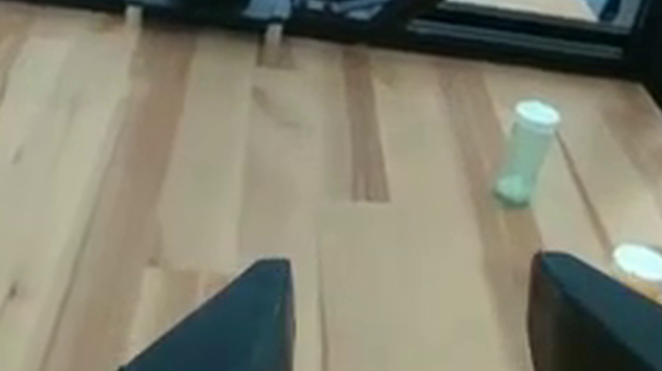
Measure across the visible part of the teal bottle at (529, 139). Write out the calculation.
Actual span ≈ 6.8 cm
Edge pixels: (511, 205), (541, 100)
Span in the image = √((541 − 511)² + (205 − 100)²) = 109 px
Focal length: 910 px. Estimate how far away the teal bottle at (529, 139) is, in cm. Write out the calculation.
Depth = focal length × actual span / span in the image = 910 × 6.8 / 109 = 56.8 cm
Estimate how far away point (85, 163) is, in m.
0.525
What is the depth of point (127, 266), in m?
0.456
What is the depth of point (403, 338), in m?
0.442
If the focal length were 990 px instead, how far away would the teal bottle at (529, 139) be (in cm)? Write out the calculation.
Depth = focal length × actual span / span in the image = 990 × 6.8 / 109 = 61.8 cm
